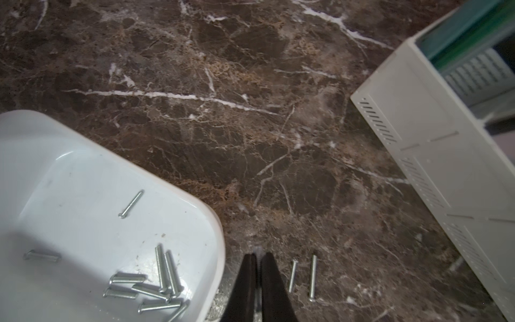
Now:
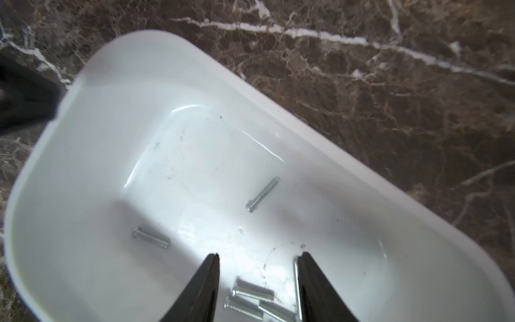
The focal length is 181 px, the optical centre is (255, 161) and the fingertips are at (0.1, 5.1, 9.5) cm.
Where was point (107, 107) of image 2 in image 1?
out of view
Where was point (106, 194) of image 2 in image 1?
[3, 227]
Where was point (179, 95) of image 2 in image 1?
[58, 147]
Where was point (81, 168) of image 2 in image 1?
out of view
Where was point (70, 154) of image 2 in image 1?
out of view
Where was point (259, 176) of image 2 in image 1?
[129, 191]
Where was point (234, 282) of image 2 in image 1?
[112, 274]
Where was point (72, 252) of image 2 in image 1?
out of view
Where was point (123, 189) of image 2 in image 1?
[18, 222]
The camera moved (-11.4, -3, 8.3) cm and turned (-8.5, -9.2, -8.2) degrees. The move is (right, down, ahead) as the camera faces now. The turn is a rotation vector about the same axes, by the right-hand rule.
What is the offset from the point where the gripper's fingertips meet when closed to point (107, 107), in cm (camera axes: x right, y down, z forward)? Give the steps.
Match in image 1: out of view, so can't triangulate
Depth: about 11.8 cm
Right of the camera: about -9.7 cm
Down from the camera: about -3.3 cm
From the fingertips = (right, down, depth) - fingertips = (-9.7, -3.3, 11.8) - (0.1, 5.1, 9.5) = (-9.8, -8.4, 2.3) cm
Between the fingers? no
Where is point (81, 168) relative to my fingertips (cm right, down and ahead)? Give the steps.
Match in image 1: out of view, so can't triangulate
Depth: about 12.5 cm
Right of the camera = (x - centre x) * depth / focal length = (81 - 255) * 12.5 / 181 = -12.0 cm
Down from the camera = (y - centre y) * depth / focal length = (168 - 161) * 12.5 / 181 = 0.5 cm
From the fingertips = (right, down, depth) - fingertips = (-12.0, 0.5, 12.5) - (0.1, 5.1, 9.5) = (-12.1, -4.6, 3.0) cm
Between the fingers? no
